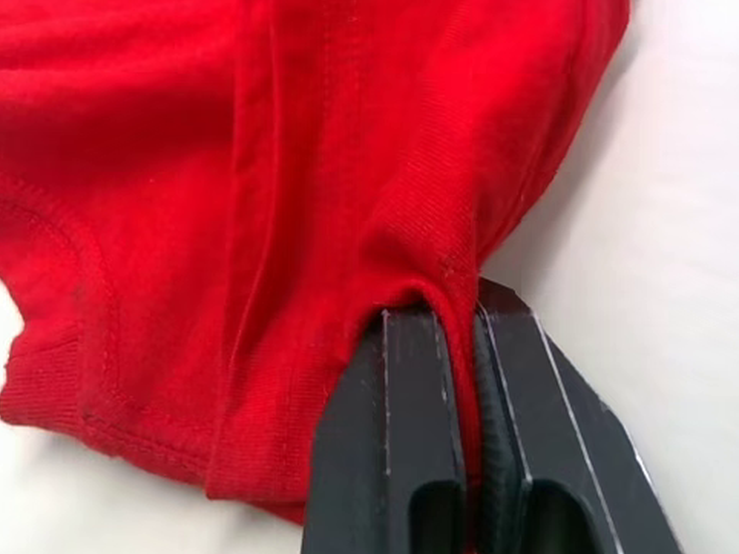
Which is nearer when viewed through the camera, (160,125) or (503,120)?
(503,120)

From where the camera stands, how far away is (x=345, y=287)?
0.317 feet

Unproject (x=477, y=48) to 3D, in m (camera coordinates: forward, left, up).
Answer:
(0.091, -0.017, 0.035)

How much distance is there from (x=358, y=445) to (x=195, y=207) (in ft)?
0.251

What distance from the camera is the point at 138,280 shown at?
0.392 feet

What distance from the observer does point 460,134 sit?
0.082 meters

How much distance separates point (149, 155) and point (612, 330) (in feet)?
0.332

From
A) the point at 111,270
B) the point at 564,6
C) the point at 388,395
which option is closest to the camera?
the point at 388,395

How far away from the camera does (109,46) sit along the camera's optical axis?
0.147 m

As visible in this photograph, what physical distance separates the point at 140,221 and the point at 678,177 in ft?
0.342

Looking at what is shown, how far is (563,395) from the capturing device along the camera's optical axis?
2.55 inches

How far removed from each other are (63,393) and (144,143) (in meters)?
0.055

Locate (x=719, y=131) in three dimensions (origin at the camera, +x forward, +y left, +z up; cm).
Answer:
(9.9, -5.9, 2.4)

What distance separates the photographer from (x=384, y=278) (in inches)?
3.21

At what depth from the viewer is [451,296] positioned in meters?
0.075

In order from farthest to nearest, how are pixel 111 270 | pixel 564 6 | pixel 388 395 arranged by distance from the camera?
pixel 111 270 → pixel 564 6 → pixel 388 395

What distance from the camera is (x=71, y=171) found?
0.453 feet

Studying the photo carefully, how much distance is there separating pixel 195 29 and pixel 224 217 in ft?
0.168

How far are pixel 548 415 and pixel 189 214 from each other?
86 millimetres

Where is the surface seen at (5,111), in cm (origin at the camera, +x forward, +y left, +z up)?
(14.1, 8.7, 3.9)

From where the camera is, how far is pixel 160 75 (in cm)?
13.2

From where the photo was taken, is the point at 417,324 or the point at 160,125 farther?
the point at 160,125

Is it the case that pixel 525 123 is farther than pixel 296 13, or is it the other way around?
pixel 296 13
